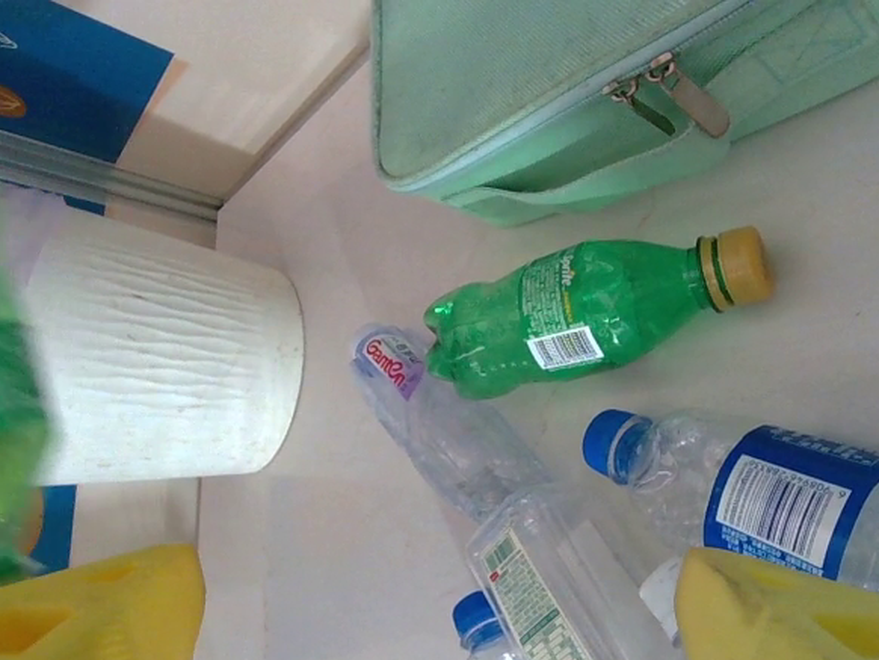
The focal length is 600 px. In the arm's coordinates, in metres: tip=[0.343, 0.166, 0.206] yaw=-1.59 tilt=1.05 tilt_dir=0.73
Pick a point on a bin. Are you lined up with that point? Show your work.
Bin: pixel (165, 364)
Going straight down, the gripper lands at: (784, 537)
Offset right in the picture ~ -0.416 m
Offset up in the picture ~ 0.112 m
Picture right, in the arm's axes = (cos(yaw), sin(yaw)) = (cos(-1.59), sin(-1.59)) = (-0.019, -1.000)
Picture up, in the arm's axes = (-sin(yaw), cos(yaw)) = (1.000, -0.019)
Move = offset right * picture right + offset up * picture up = -0.416 * (-0.019, -1.000) + 0.112 * (1.000, -0.019) = (0.120, 0.414) m
Goal = tip + move = (0.343, 0.166) + (0.120, 0.414) = (0.463, 0.580) m
Distance to move = sqrt(0.120**2 + 0.414**2) = 0.431 m
Lined up (within 0.02 m)? 0.431 >= 0.02, so no
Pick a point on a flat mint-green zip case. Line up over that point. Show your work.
Flat mint-green zip case: pixel (556, 91)
Going straight down, the gripper lands at: (784, 537)
Offset right in the picture ~ -0.050 m
Offset up in the picture ~ 0.166 m
Picture right, in the arm's axes = (cos(yaw), sin(yaw)) = (cos(-1.59), sin(-1.59)) = (-0.019, -1.000)
Picture up, in the arm's axes = (-sin(yaw), cos(yaw)) = (1.000, -0.019)
Move = offset right * picture right + offset up * picture up = -0.050 * (-0.019, -1.000) + 0.166 * (1.000, -0.019) = (0.167, 0.047) m
Goal = tip + move = (0.343, 0.166) + (0.167, 0.047) = (0.510, 0.213) m
Distance to move = sqrt(0.167**2 + 0.047**2) = 0.173 m
Lined up before moving (within 0.02 m)? 0.173 >= 0.02, so no
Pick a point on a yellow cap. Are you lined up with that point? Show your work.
Yellow cap: pixel (743, 268)
Going straight down, the gripper lands at: (784, 537)
Offset right in the picture ~ -0.012 m
Offset up in the picture ~ 0.097 m
Picture right, in the arm's axes = (cos(yaw), sin(yaw)) = (cos(-1.59), sin(-1.59)) = (-0.019, -1.000)
Picture up, in the arm's axes = (-sin(yaw), cos(yaw)) = (1.000, -0.019)
Move = offset right * picture right + offset up * picture up = -0.012 * (-0.019, -1.000) + 0.097 * (1.000, -0.019) = (0.097, 0.010) m
Goal = tip + move = (0.343, 0.166) + (0.097, 0.010) = (0.440, 0.176) m
Distance to move = sqrt(0.097**2 + 0.010**2) = 0.098 m
Lined up (within 0.02 m)? 0.098 >= 0.02, so no
